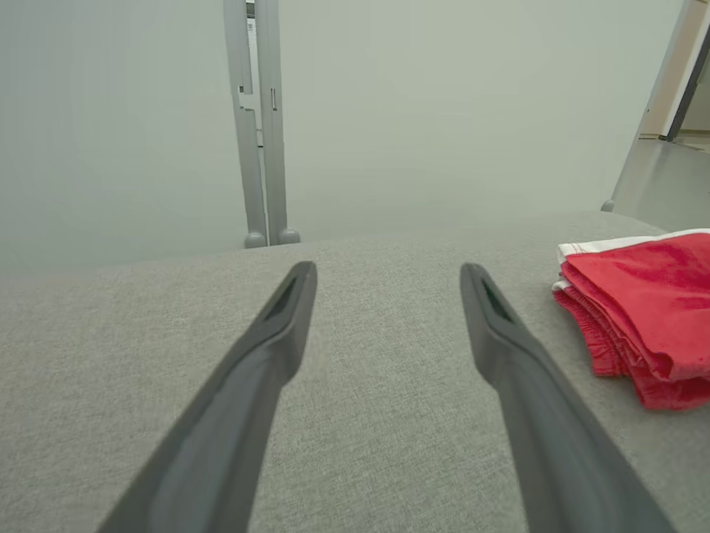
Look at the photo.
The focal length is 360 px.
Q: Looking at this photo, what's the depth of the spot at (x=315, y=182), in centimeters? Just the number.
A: 71.2
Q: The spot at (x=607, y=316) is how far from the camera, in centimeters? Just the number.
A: 25.5
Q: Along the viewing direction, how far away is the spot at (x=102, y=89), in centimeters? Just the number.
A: 53.7
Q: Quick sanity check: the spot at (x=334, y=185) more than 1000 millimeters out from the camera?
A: No.
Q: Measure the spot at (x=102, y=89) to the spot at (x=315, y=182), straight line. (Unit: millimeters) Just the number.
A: 360
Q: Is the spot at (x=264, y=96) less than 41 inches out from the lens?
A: Yes.
